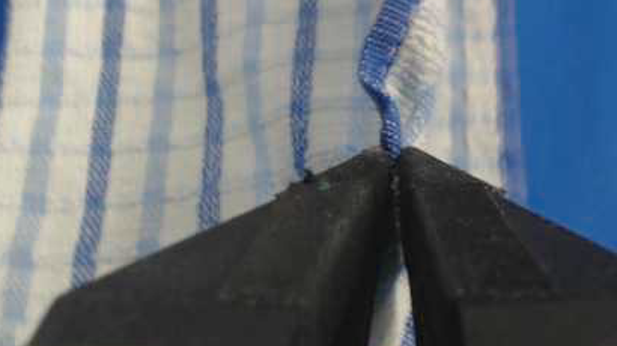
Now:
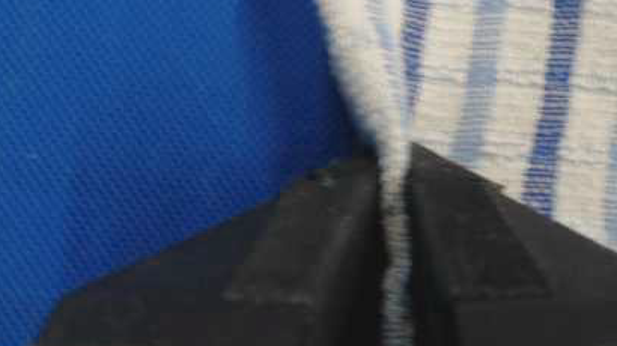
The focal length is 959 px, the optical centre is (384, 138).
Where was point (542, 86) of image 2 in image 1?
[143, 161]
